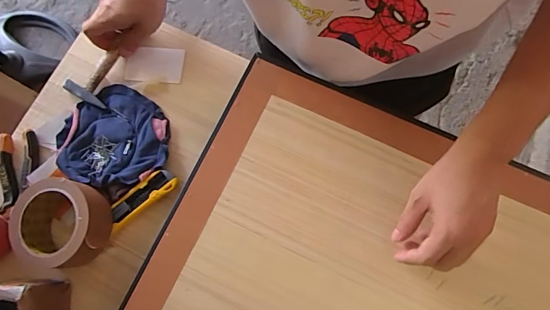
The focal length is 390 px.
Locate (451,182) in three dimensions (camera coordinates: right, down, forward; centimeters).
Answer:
(17.2, 2.7, 38.5)

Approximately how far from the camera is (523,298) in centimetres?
43.1

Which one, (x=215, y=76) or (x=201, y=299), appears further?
(x=215, y=76)

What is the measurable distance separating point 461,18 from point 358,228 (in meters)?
0.254

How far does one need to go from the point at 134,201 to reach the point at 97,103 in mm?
150

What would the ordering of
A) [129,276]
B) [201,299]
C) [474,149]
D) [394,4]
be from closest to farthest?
[394,4], [474,149], [201,299], [129,276]

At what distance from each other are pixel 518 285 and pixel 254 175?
12.66 inches

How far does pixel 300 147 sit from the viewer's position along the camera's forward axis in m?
0.485

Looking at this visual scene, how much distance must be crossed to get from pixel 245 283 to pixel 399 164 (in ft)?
0.755

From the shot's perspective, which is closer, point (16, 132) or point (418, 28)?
point (418, 28)

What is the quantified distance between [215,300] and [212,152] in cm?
17.5

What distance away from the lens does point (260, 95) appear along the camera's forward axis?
49.6 cm

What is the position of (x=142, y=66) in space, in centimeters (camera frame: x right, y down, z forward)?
(-19.2, -12.8, 55.2)

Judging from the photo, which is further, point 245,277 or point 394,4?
point 245,277

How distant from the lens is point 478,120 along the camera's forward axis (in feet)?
1.256

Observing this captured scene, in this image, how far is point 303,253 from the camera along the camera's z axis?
457 millimetres

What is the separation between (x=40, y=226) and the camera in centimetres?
47.6

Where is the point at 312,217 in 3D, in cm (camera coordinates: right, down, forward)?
(4.5, 7.5, 46.6)

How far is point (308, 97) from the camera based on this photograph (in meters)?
0.502

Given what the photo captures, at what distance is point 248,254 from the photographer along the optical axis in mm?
454

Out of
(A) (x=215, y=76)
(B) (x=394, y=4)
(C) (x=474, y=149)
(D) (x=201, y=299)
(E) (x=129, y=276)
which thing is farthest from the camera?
(A) (x=215, y=76)

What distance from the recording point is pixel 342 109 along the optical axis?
50.6cm

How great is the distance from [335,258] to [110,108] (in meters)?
0.361
